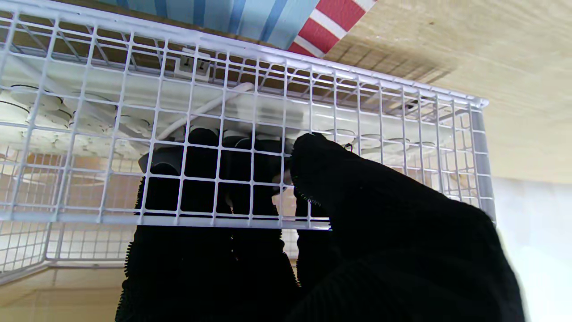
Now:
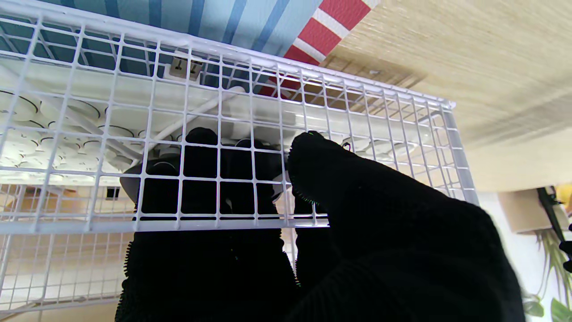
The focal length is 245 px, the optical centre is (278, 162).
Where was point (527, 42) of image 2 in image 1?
out of view
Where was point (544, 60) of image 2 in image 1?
out of view
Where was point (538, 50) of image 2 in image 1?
out of view
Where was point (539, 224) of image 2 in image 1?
out of view
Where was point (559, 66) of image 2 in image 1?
out of view
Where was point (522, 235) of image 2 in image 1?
out of view
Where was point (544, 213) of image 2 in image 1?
out of view
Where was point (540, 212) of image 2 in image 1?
out of view
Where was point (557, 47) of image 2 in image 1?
out of view
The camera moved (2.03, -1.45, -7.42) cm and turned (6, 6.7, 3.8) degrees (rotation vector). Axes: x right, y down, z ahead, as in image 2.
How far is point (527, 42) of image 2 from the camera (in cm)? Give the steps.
In image 1: out of view, so can't triangulate
Depth by eye ≈ 14.6 cm
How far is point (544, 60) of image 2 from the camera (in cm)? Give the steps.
In image 1: out of view, so can't triangulate
Depth by eye ≈ 16.3 cm
